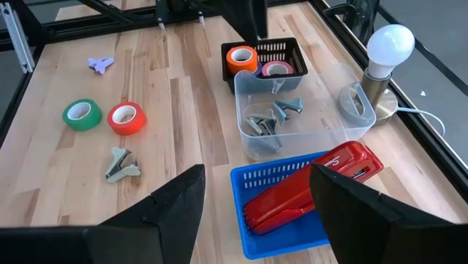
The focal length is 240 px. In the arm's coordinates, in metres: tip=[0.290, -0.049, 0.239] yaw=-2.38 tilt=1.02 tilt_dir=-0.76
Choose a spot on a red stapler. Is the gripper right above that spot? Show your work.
Red stapler: pixel (283, 202)
Going straight down, the gripper lands at: (261, 253)
Gap right in the picture ≈ 0.027 m
Gap up in the picture ≈ 0.050 m
Picture right, in the arm's axes = (cos(yaw), sin(yaw)) = (cos(-2.38), sin(-2.38)) = (-0.724, -0.690)
Picture up, in the arm's axes = (-sin(yaw), cos(yaw)) = (0.690, -0.724)
Move = gap right × picture right + gap up × picture up = 0.027 × (-0.724, -0.690) + 0.050 × (0.690, -0.724) = (0.015, -0.055) m
Goal = tip + move = (0.290, -0.049) + (0.015, -0.055) = (0.305, -0.104) m
Length of the move = √(0.015² + (-0.055)²) = 0.057 m
Lined up (within 0.02 m)? 0.057 ≥ 0.02, so no
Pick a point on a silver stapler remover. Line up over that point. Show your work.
Silver stapler remover: pixel (124, 165)
Going straight down, the gripper lands at: (261, 253)
Gap right in the picture ≈ -0.219 m
Gap up in the picture ≈ 0.141 m
Picture right, in the arm's axes = (cos(yaw), sin(yaw)) = (cos(-2.38), sin(-2.38)) = (-0.724, -0.690)
Picture up, in the arm's axes = (-sin(yaw), cos(yaw)) = (0.690, -0.724)
Move = gap right × picture right + gap up × picture up = -0.219 × (-0.724, -0.690) + 0.141 × (0.690, -0.724) = (0.256, 0.049) m
Goal = tip + move = (0.290, -0.049) + (0.256, 0.049) = (0.546, 0.000) m
Length of the move = √(0.256² + 0.049²) = 0.261 m
Lined up before the move (within 0.02 m)? 0.261 ≥ 0.02, so no
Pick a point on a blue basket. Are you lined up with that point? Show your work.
Blue basket: pixel (301, 235)
Going straight down, the gripper lands at: (261, 253)
Gap right in the picture ≈ 0.056 m
Gap up in the picture ≈ 0.032 m
Picture right, in the arm's axes = (cos(yaw), sin(yaw)) = (cos(-2.38), sin(-2.38)) = (-0.724, -0.690)
Picture up, in the arm's axes = (-sin(yaw), cos(yaw)) = (0.690, -0.724)
Move = gap right × picture right + gap up × picture up = 0.056 × (-0.724, -0.690) + 0.032 × (0.690, -0.724) = (-0.018, -0.062) m
Goal = tip + move = (0.290, -0.049) + (-0.018, -0.062) = (0.272, -0.111) m
Length of the move = √((-0.018)² + (-0.062)²) = 0.065 m
Lined up (within 0.02 m)? 0.065 ≥ 0.02, so no
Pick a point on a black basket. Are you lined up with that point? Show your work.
Black basket: pixel (276, 48)
Going straight down, the gripper lands at: (261, 253)
Gap right in the picture ≈ 0.052 m
Gap up in the picture ≈ 0.395 m
Picture right, in the arm's axes = (cos(yaw), sin(yaw)) = (cos(-2.38), sin(-2.38)) = (-0.724, -0.690)
Picture up, in the arm's axes = (-sin(yaw), cos(yaw)) = (0.690, -0.724)
Move = gap right × picture right + gap up × picture up = 0.052 × (-0.724, -0.690) + 0.395 × (0.690, -0.724) = (0.235, -0.322) m
Goal = tip + move = (0.290, -0.049) + (0.235, -0.322) = (0.525, -0.371) m
Length of the move = √(0.235² + (-0.322)²) = 0.399 m
Lined up (within 0.02 m)? 0.399 ≥ 0.02, so no
